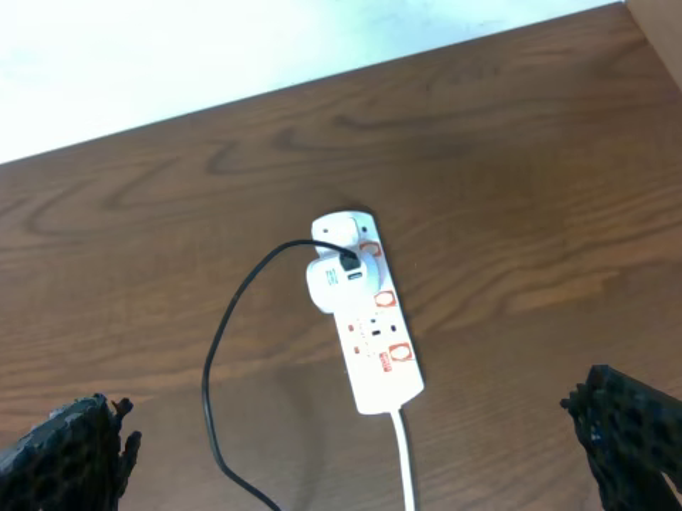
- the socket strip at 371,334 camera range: 45.1 cm.
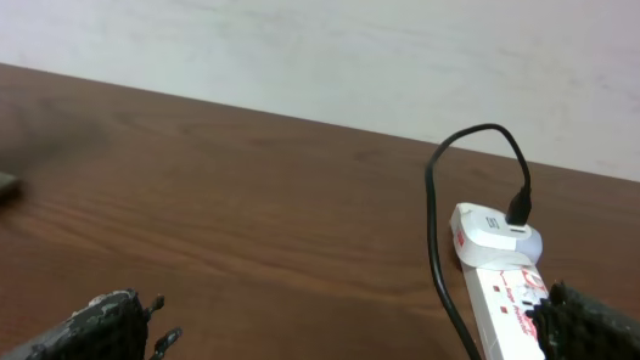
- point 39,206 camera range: 36.9 cm.
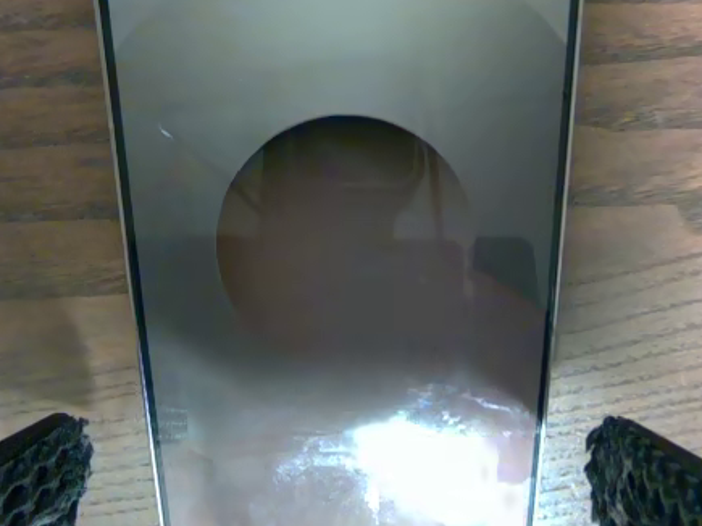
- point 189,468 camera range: 10.7 cm.
